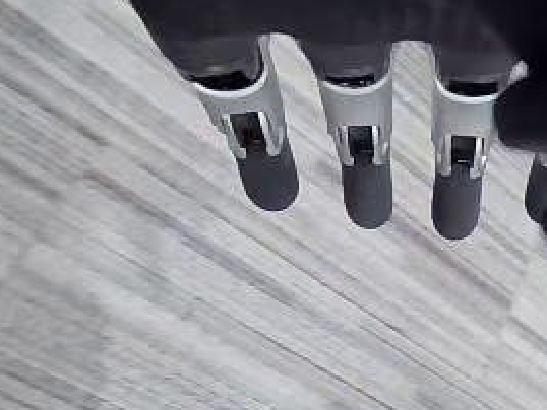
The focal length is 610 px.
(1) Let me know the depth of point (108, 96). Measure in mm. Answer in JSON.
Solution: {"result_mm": 581}
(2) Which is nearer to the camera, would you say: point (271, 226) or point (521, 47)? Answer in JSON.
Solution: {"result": "point (521, 47)"}
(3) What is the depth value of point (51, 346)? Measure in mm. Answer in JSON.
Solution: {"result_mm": 524}
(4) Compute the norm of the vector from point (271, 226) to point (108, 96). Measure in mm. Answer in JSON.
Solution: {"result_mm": 170}
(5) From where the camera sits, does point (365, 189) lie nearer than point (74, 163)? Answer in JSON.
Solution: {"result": true}
